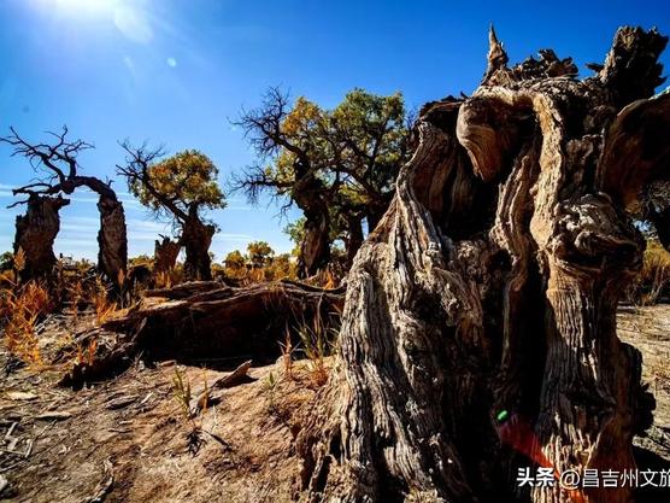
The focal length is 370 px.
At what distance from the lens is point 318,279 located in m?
7.91

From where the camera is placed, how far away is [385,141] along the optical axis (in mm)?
18082

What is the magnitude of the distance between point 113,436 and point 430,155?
3.47 meters

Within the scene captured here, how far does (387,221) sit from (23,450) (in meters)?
3.36

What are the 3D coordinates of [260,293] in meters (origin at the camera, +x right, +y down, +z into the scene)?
(-1.05, 0.60, 5.30)

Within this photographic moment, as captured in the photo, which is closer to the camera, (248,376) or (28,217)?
(248,376)

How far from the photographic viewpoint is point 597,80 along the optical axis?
9.08ft

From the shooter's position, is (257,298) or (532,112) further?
(257,298)

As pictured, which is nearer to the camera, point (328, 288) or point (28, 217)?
point (328, 288)

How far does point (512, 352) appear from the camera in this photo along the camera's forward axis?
221cm

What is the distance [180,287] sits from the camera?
18.6ft

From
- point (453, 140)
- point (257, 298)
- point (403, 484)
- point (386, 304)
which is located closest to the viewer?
point (403, 484)

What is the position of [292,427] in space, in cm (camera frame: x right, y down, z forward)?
(-30, 123, 259)

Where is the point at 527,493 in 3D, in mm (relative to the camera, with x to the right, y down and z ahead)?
(925, 1164, 1743)

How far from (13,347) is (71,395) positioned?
1628mm

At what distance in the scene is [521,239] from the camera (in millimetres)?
2403

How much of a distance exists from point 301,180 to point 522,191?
12116 mm

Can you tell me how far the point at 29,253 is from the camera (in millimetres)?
10324

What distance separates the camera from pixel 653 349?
419 cm

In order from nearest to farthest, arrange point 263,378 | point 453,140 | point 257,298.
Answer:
1. point 453,140
2. point 263,378
3. point 257,298

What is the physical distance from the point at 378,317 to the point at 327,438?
799mm

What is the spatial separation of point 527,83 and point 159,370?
475 cm

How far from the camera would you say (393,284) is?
2.52 meters
